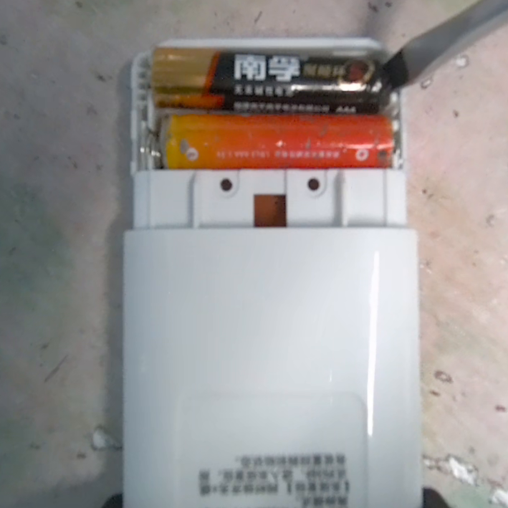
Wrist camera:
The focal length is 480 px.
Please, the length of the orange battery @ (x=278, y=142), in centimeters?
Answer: About 4.3 centimeters, I think.
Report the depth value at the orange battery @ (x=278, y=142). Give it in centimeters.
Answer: It's 8.8 centimeters away.
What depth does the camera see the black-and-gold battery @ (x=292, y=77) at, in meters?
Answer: Estimated at 0.091 meters.
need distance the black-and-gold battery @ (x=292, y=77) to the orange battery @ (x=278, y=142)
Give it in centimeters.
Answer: ~1.3 centimeters
